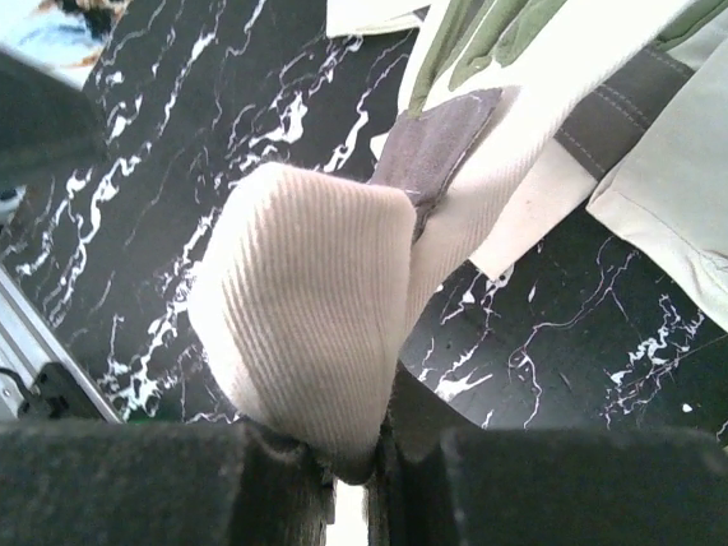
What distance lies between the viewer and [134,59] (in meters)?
0.46

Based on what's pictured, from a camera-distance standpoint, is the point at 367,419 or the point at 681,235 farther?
the point at 681,235

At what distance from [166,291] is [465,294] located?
0.26m

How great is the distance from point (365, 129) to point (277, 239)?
0.30 meters

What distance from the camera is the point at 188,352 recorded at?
409mm

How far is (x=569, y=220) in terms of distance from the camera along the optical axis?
0.992 feet

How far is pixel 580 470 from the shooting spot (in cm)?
3.2

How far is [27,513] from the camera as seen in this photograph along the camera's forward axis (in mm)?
30

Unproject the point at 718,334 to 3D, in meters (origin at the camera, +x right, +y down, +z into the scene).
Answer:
(0.192, 0.034, 0.267)

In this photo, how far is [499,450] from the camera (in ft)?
0.11

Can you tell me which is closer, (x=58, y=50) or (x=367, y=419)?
(x=367, y=419)

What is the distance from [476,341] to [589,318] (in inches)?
2.71

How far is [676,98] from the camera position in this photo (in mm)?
268

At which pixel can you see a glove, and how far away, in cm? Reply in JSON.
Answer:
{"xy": [310, 301], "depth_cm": 7.8}

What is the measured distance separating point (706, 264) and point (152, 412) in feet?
1.35

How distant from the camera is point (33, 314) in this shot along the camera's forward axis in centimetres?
48.9

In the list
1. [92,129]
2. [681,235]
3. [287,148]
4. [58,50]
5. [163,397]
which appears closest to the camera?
[92,129]

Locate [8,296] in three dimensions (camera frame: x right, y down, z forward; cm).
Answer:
(-36.2, 2.4, 50.6)
